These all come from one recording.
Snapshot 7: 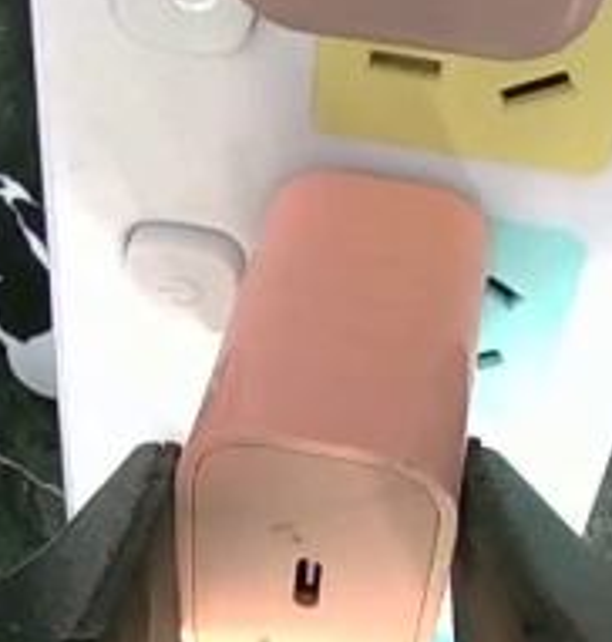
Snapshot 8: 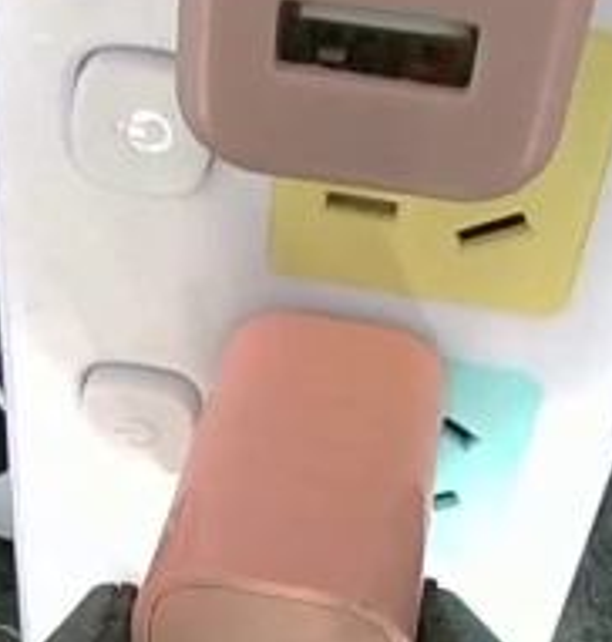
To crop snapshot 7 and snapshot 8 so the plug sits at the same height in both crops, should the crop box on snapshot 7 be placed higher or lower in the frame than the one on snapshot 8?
higher
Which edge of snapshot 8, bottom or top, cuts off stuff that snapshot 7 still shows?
bottom
